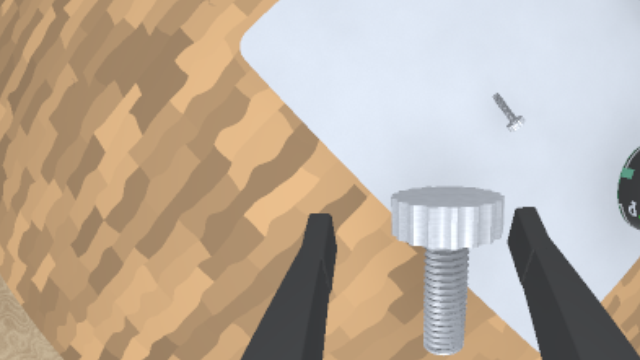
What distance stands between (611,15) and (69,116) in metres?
0.325

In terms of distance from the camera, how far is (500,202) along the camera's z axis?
129mm

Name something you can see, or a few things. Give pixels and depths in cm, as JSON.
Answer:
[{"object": "bolt", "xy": [508, 114], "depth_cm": 15.5}]

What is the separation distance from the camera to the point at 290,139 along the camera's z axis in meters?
0.175

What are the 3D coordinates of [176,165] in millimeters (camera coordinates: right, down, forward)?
(-76, -7, 184)

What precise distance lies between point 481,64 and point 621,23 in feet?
0.320

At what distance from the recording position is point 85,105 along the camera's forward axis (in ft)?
0.614

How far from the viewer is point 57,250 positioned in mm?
204

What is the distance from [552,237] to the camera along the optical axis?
0.166 meters

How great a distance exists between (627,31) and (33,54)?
37.4 cm

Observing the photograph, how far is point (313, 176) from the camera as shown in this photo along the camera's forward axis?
17.7 cm

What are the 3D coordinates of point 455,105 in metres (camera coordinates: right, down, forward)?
(0.064, -0.036, 0.163)

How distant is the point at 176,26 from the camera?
6.86 inches

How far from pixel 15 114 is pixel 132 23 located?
4.67 inches

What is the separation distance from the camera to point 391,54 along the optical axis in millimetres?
163
